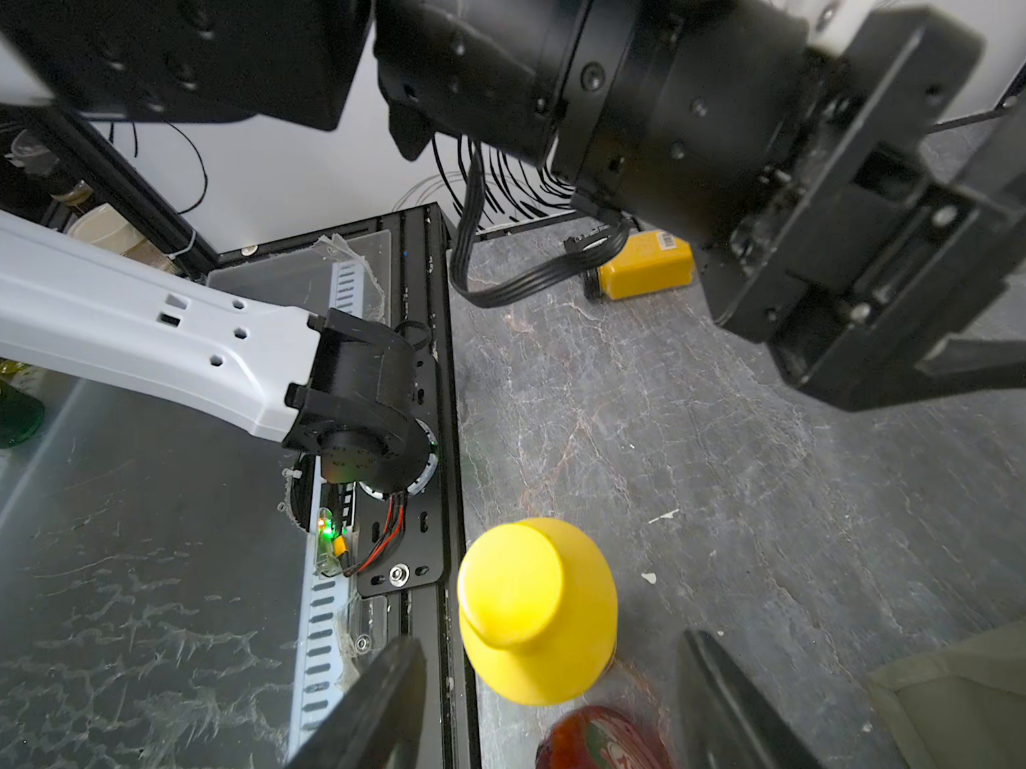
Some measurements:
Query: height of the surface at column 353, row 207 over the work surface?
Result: It's 0.8in up.
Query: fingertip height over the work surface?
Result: I'd estimate 9.7in.
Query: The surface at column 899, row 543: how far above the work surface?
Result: Its height is 0.0in.
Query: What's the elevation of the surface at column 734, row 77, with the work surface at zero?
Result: It's 11.5in up.
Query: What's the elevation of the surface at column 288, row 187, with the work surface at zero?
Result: Its height is 2.3in.
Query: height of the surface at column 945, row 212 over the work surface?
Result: It's 11.2in up.
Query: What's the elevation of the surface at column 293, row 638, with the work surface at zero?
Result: Its height is 0.0in.
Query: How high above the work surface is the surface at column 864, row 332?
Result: It's 10.6in up.
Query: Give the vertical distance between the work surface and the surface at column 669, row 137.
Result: It's 11.2in up.
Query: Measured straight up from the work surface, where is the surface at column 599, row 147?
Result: Its height is 11.0in.
